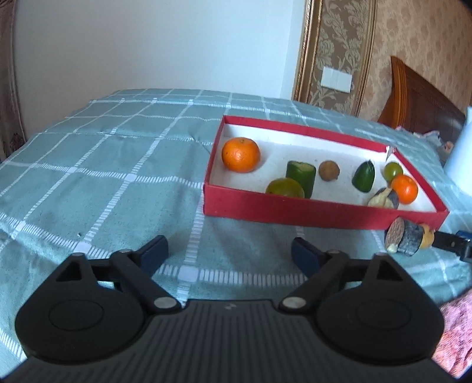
Estimate depth: the large orange. (Unit: centimetres) A rough figure will do.
=> 23
Can you tell whether the large orange is broader than 3 centimetres? True or false?
=> True.
At what distance from the camera does the white grid appear? (Unit: centimetres) A rough figure will do.
=> 23
